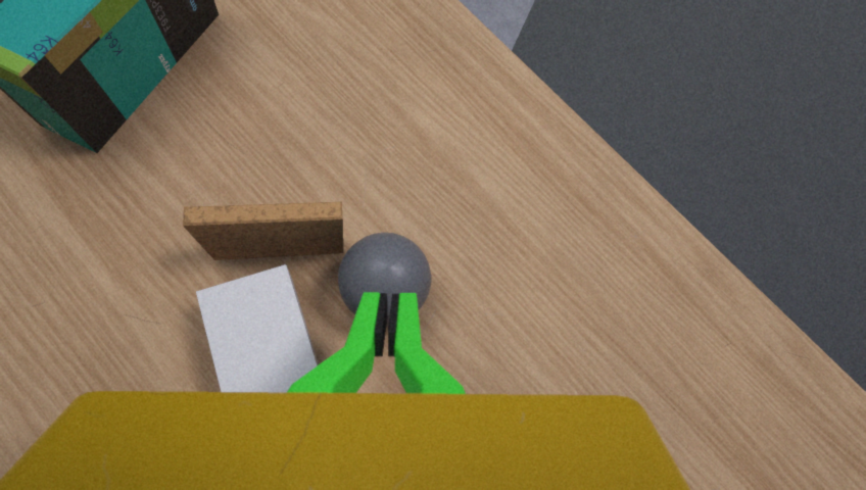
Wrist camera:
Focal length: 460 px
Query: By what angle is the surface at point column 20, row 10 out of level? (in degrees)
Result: 0
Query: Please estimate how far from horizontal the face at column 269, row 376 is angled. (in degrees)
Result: 0
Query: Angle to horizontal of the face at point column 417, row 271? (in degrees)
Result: 37
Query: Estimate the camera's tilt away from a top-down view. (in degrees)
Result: 22
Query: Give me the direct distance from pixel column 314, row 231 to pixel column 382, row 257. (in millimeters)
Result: 31
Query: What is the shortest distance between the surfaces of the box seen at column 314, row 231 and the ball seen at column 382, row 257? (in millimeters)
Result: 5
